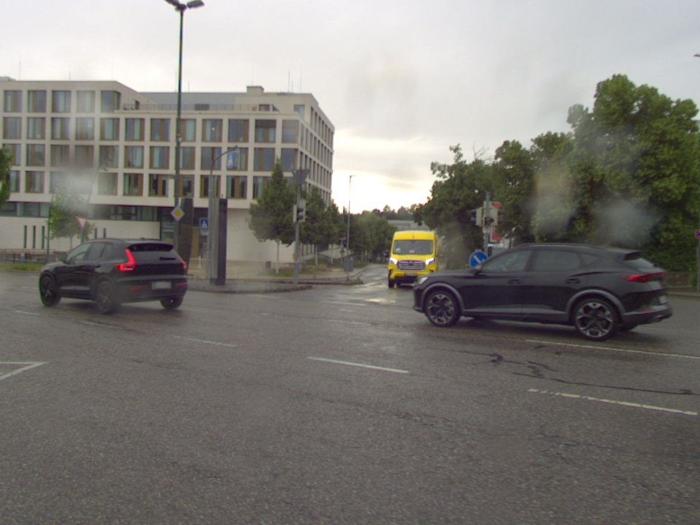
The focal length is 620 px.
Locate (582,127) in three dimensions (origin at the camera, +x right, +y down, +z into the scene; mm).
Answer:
(12699, -7203, 34205)

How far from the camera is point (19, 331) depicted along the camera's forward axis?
35.4ft

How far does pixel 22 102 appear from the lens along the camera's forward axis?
74.2 metres

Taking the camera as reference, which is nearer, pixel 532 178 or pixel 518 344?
pixel 518 344

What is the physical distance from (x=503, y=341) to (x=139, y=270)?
7.20 m

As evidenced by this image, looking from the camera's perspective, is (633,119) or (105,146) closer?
(633,119)

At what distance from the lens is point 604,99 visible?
34.0m

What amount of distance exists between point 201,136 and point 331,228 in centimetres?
2457

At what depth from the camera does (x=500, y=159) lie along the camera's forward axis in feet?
168

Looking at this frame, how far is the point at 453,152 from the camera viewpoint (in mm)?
75967

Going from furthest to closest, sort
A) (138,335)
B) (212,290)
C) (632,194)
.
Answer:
(632,194), (212,290), (138,335)

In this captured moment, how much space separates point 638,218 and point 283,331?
28290 mm

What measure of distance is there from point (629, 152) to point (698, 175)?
3519 mm

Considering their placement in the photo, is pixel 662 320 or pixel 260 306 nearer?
pixel 662 320

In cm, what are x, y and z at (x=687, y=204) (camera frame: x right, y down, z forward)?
(1755, -294, 3297)

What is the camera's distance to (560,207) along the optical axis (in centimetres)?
3568

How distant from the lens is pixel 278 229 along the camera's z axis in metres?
40.6

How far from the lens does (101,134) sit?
241ft

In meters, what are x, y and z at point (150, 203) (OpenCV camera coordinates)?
(-24.14, -6.90, 73.04)

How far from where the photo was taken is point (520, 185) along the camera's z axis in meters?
50.4

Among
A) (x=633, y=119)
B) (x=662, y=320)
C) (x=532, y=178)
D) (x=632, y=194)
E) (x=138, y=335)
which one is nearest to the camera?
(x=662, y=320)

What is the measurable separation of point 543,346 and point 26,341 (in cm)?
803

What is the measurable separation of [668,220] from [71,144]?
218ft
